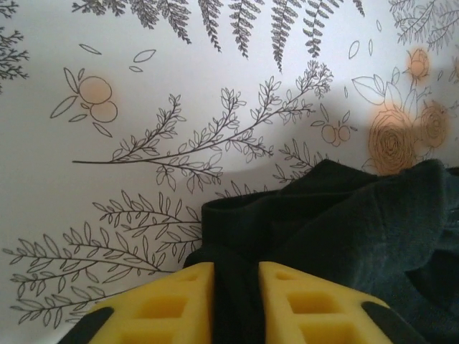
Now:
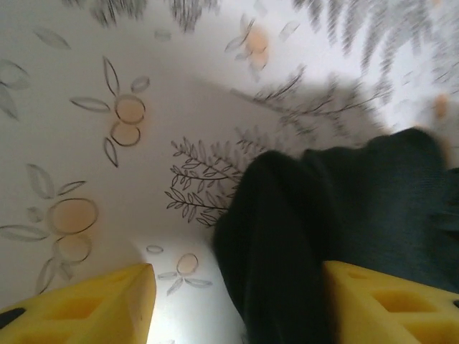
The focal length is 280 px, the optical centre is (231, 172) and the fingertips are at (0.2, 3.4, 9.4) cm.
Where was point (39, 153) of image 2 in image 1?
out of view
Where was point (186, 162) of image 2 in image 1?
[32, 264]
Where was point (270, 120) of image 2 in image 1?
[143, 176]
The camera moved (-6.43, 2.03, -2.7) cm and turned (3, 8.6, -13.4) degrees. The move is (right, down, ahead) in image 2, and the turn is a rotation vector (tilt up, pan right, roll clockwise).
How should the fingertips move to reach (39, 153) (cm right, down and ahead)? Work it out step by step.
Same point in image 1: out of view, so can't triangulate
Estimated depth ≈ 7.8 cm
Right of the camera = (x − centre x) × depth / focal length = (39 − 231) × 7.8 / 280 = -5.3 cm
Down from the camera = (y − centre y) × depth / focal length = (153 − 172) × 7.8 / 280 = -0.5 cm
Offset = (right, down, depth) − fingertips = (-5.3, -0.5, 7.8) − (0.2, 3.4, 9.4) = (-5.5, -3.9, -1.6) cm
Is that point where the fingertips would close? no
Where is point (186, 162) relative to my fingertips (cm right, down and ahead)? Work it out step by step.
Same point in image 1: (32, 264)
Lens distortion: small
Corrected for the turn = (32, 264) rotated by (-3, -8.6, 13.4) degrees = (-65, 232)
Shift in x = -65 − 186 = -251 px
Pixels from centre = -65 − 231 = -296 px
Depth = (focal length × move right − pixels from centre × move ahead) / shift = (280 × (-6.43) − (-296) × (-2.7)) / (-251) = (-1800.4 − 799.2) / (-251) = -2599.6 / (-251) = 10.4 cm
Right of the camera = (x − centre x) × depth / focal length = (186 − 231) × 10.4 / 280 = -1.7 cm
Down from the camera = (y − centre y) × depth / focal length = (162 − 172) × 10.4 / 280 = -0.4 cm
Offset = (right, down, depth) − fingertips = (-1.7, -0.4, 10.4) − (0.2, 3.4, 9.4) = (-1.9, -3.8, 1.0) cm
Is that point where the fingertips would close? no
